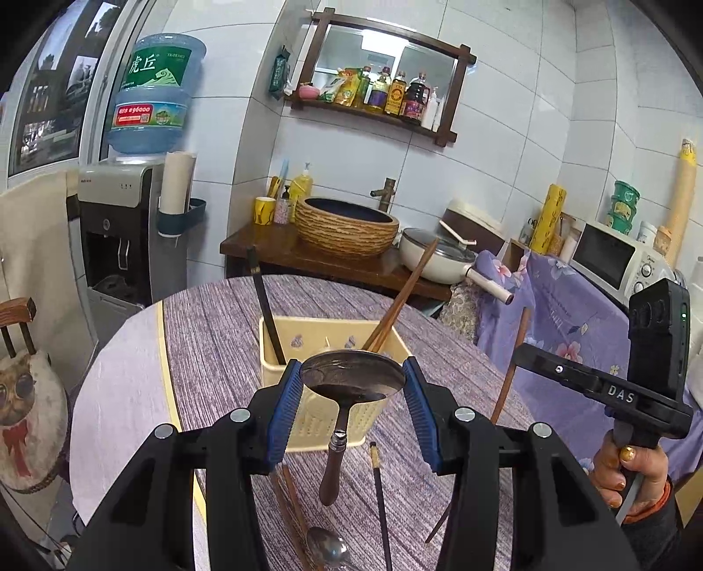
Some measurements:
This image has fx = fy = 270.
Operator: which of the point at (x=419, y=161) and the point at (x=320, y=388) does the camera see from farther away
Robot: point at (x=419, y=161)
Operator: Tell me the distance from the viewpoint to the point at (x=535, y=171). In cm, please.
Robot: 107
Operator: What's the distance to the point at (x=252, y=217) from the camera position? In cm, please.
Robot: 103
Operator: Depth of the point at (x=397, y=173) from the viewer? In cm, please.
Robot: 111
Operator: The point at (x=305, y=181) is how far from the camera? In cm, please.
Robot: 106
